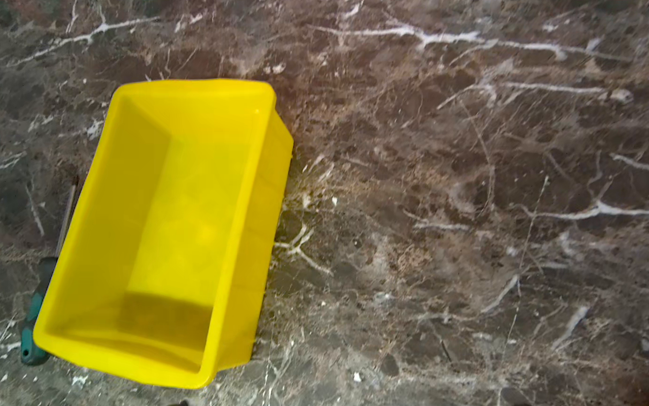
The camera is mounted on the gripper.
The distance between the lens and the point at (1, 194) is 47.4 centimeters.
Looking through the camera, the point at (373, 195) is about 31.2 centimeters away.
The scene depth at the point at (148, 304) is 33.5 centimeters.
The distance from the camera to the point at (280, 255) is 31.9 centimeters.
Of the point at (453, 233) and the point at (174, 327), the shallower in depth is the point at (453, 233).
From the viewpoint of this photo, the point at (563, 192) is 26.1 centimeters away.
